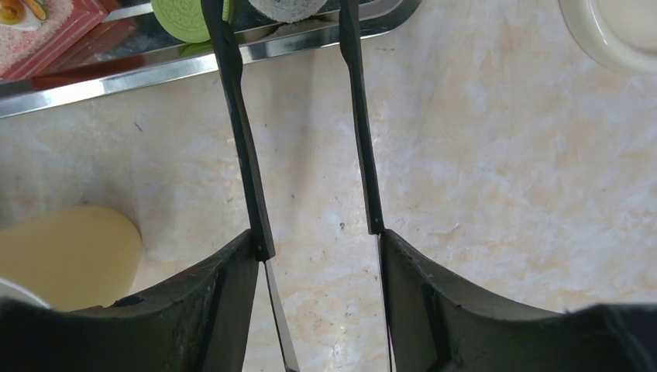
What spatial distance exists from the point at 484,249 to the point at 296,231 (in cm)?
15.7

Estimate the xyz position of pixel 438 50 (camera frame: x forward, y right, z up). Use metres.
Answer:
(0.223, 0.073, 0.092)

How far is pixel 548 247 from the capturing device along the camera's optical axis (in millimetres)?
283

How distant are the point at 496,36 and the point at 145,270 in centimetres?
30.4

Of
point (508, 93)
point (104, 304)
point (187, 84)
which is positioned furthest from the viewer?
point (508, 93)

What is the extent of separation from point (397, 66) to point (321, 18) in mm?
58

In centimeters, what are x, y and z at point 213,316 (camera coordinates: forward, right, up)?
(8.5, -2.9, -3.3)

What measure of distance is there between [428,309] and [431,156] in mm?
182

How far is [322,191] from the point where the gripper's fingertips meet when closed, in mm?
100

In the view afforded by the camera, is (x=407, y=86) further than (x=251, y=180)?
Yes

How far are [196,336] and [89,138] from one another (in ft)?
0.674

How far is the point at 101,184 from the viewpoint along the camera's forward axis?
0.753 feet

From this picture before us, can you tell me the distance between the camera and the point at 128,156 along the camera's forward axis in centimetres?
22.6

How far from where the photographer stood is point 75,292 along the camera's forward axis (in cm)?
15.8

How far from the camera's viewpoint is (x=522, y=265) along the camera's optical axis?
287 millimetres

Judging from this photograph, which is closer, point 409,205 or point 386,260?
point 386,260

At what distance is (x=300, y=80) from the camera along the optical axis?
22.1 cm

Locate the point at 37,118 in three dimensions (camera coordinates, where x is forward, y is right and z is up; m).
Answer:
(0.212, -0.187, 0.045)

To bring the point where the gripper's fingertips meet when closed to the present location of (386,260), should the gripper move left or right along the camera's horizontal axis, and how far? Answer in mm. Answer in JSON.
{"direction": "right", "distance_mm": 27}

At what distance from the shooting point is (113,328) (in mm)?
45

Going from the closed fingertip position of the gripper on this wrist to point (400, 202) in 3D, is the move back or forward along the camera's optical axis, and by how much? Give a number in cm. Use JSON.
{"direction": "forward", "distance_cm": 10.7}

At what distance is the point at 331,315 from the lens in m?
0.284

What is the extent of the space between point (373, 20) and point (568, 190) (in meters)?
0.205

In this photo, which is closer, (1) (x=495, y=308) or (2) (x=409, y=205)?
(1) (x=495, y=308)

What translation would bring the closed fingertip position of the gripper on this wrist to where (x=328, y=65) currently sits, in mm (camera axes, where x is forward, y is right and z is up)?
(70, 3, 101)

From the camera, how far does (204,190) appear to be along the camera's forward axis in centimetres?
23.8

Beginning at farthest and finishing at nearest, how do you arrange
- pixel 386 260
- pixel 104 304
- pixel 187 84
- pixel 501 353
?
pixel 187 84, pixel 104 304, pixel 386 260, pixel 501 353
